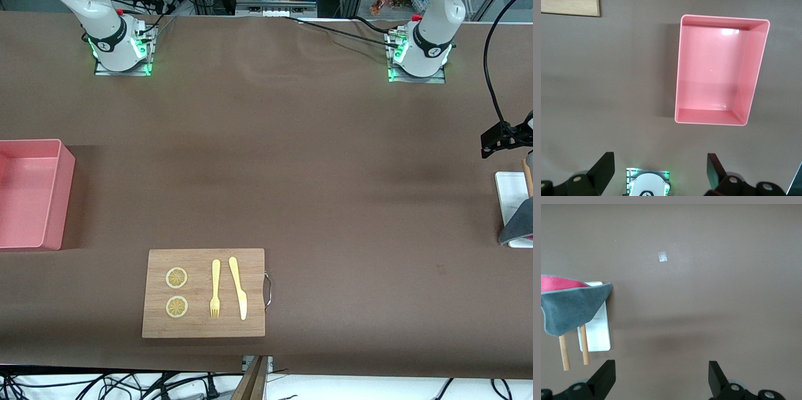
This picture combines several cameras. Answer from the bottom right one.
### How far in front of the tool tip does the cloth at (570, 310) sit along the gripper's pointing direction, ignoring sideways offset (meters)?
About 0.218m.

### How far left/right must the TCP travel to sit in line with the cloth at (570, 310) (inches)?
Roughly 9.4in left.

